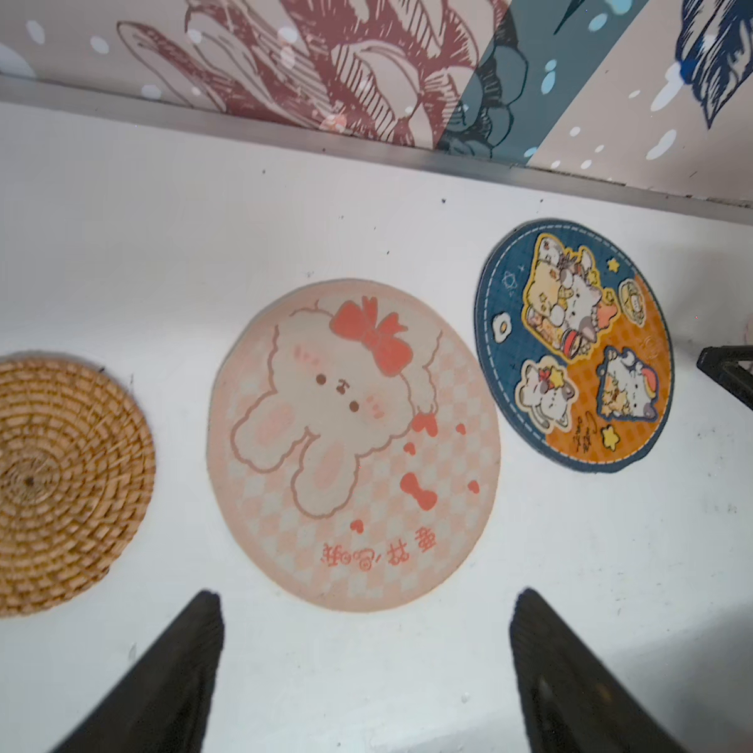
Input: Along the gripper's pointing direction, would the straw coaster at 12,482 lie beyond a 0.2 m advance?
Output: Nope.
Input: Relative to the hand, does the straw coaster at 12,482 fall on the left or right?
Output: Left.
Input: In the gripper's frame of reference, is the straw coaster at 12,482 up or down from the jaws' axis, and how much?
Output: 0.043 m down.
